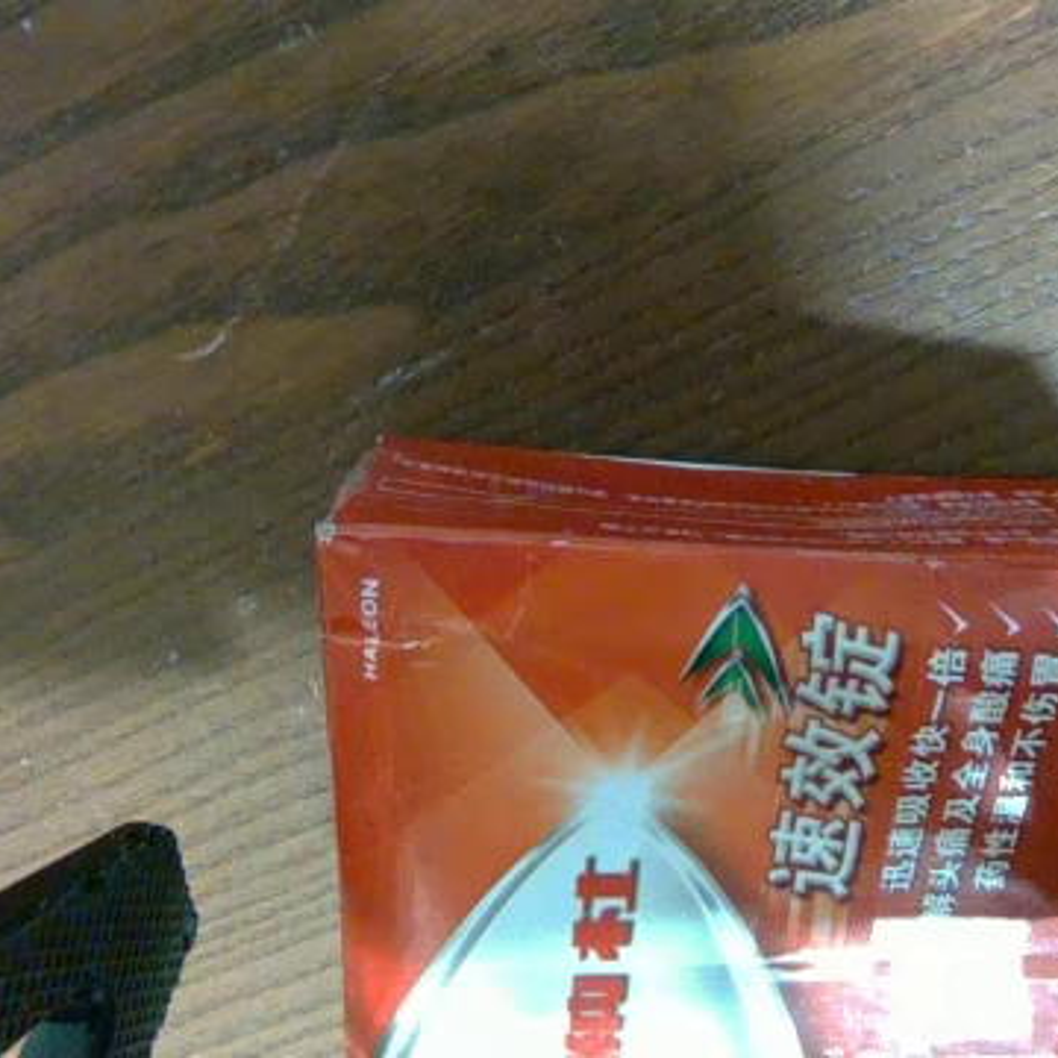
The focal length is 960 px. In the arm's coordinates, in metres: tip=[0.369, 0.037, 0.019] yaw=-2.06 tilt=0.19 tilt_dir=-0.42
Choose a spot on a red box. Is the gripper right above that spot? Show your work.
Red box: at (742, 703)
Spot straight below the gripper: (606, 869)
Offset right in the picture ≈ 0.012 m
Offset up in the picture ≈ 0.021 m
Picture right, in the arm's axes = (cos(yaw), sin(yaw)) = (cos(-2.06), sin(-2.06)) = (-0.470, -0.883)
Picture up, in the arm's axes = (-sin(yaw), cos(yaw)) = (0.883, -0.470)
Move = offset right × picture right + offset up × picture up = 0.012 × (-0.470, -0.883) + 0.021 × (0.883, -0.470) = (0.013, -0.020) m
New position = tip + move = (0.369, 0.037) + (0.013, -0.020) = (0.382, 0.017) m
Length of the move = √(0.013² + (-0.020)²) = 0.024 m
Lined up (within 0.02 m)? 0.024 ≥ 0.02, so no
